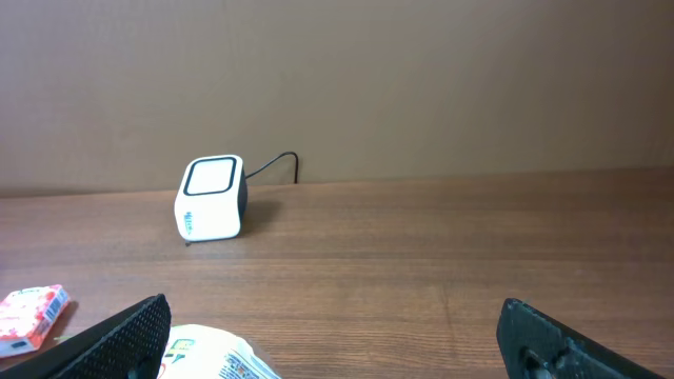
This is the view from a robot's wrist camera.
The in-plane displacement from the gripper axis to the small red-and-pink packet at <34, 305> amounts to 0.316 m to the left and 0.188 m down.
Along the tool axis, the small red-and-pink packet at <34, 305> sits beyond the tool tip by 0.198 m.
